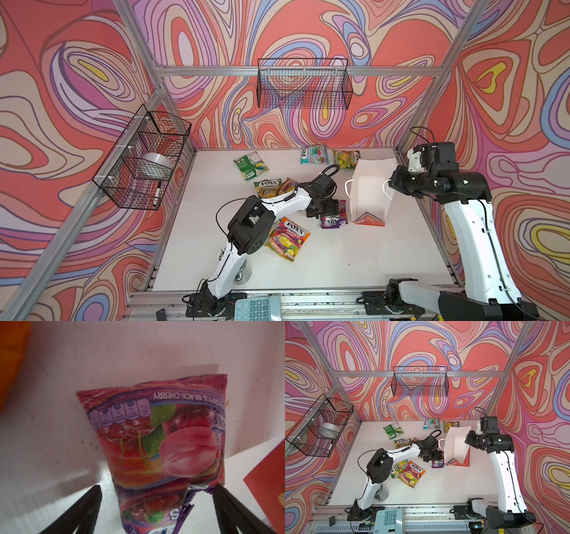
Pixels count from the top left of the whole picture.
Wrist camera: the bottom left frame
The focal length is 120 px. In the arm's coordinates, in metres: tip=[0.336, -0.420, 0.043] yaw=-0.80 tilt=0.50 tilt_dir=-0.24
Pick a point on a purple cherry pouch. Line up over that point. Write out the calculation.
Purple cherry pouch: at (168, 439)
Going straight down, the gripper lands at: (154, 493)
Error right in the image ≈ 0.007 m
Error up in the image ≈ 0.043 m
Image right, in the arm's axes = (cos(yaw), sin(yaw)) = (cos(-0.80), sin(-0.80)) = (0.697, -0.717)
Image up, in the arm's axes = (-sin(yaw), cos(yaw)) = (0.717, 0.697)
Move = error right × image right + error up × image up = 0.007 × (0.697, -0.717) + 0.043 × (0.717, 0.697) = (0.036, 0.025) m
New position = tip + move = (0.336, -0.420) + (0.036, 0.025) = (0.372, -0.395) m
Length of the move = √(0.036² + 0.025²) = 0.044 m
Lined up before moving (within 0.02 m)? 0.044 ≥ 0.02, so no
